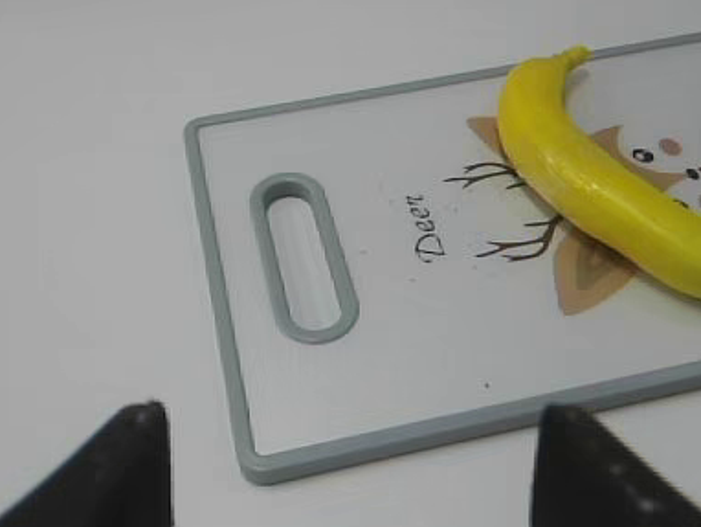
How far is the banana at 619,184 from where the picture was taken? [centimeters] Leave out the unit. 43.2
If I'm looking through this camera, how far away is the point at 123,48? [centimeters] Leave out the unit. 56.9
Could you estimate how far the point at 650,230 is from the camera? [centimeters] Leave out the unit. 42.0
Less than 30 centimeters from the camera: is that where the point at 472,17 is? no
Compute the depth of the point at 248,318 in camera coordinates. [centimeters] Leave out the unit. 42.9
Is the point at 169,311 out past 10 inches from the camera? yes
